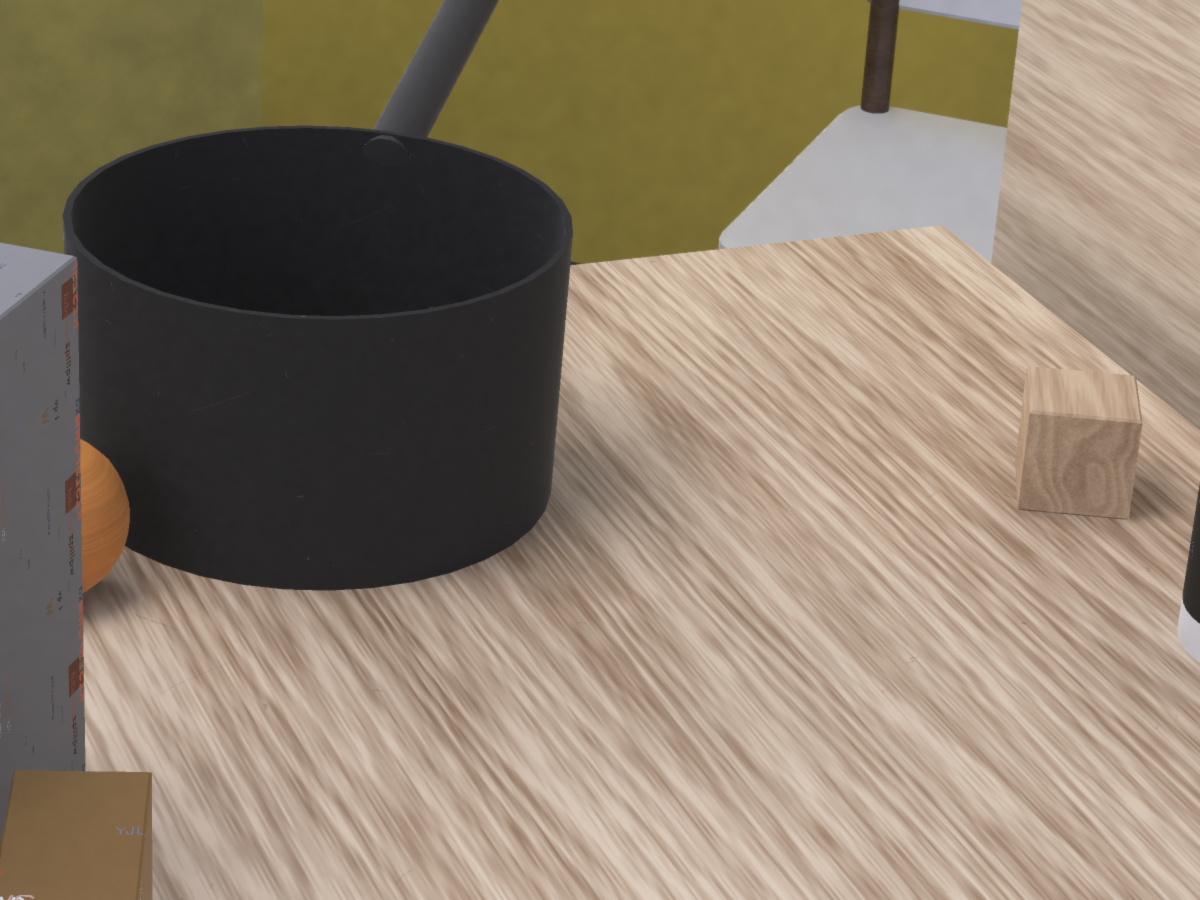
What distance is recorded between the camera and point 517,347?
1.235 meters

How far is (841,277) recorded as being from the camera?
1543 millimetres

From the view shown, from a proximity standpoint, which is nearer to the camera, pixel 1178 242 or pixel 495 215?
pixel 495 215

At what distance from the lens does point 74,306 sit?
1.011 metres

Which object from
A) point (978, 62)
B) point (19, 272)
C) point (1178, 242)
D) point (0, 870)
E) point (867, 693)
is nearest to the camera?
point (0, 870)

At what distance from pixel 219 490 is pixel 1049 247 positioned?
53.0cm

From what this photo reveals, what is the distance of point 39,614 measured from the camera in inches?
40.50

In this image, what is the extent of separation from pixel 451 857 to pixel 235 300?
379 mm

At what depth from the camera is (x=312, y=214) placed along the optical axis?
137.6 centimetres

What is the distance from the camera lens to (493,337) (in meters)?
1.221

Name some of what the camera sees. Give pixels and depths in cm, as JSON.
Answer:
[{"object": "block", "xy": [1078, 442], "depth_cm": 131.6}]

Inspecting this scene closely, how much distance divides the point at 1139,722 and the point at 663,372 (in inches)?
13.03

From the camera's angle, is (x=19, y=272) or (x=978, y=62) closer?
(x=19, y=272)

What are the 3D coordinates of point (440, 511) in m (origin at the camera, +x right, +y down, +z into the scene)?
(-0.061, 0.024, 1.240)

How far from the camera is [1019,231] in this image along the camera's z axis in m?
1.615

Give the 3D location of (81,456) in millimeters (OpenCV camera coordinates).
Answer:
(-192, 2, 1199)

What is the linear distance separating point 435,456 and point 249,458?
0.231ft

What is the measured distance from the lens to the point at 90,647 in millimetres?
1190
